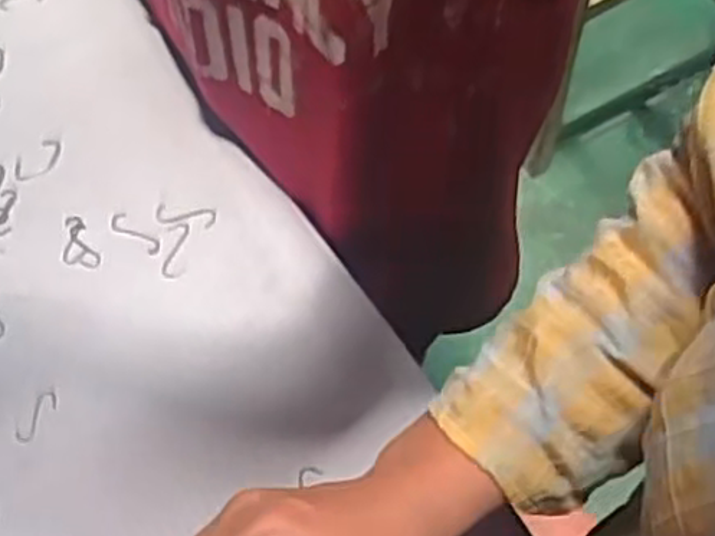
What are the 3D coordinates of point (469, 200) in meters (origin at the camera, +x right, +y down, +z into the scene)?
(0.062, -0.036, 0.565)

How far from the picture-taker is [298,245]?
23.18 inches

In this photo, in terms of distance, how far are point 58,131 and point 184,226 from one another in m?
0.109

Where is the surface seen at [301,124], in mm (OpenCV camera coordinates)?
(-30, -75, 541)

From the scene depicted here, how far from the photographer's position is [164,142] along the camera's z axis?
625 millimetres

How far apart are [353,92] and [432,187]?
3.22 inches

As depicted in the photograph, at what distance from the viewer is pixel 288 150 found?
1.860 ft

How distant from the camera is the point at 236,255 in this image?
0.592m

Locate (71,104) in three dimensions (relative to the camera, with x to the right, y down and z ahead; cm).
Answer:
(-18.3, -10.2, 64.5)

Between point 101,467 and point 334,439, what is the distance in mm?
126

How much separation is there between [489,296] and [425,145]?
0.415 ft

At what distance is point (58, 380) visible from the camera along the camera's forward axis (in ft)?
1.792

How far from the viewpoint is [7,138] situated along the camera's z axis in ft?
2.073

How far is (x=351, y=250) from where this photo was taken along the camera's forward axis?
1.944 feet

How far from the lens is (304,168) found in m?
0.568

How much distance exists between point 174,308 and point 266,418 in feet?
0.306

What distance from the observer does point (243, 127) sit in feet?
1.930

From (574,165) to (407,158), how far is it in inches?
42.48
